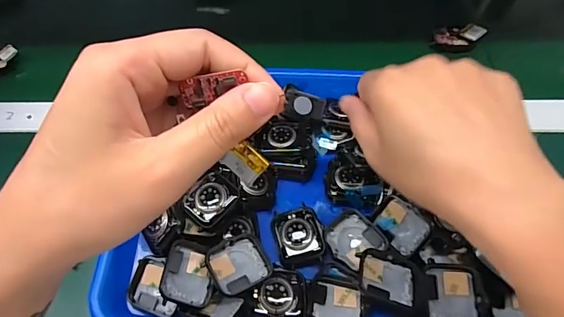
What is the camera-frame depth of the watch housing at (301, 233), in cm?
32.8
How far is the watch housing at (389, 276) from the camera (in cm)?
30.1
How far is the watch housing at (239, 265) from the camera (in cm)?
30.3
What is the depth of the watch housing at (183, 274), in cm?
29.9
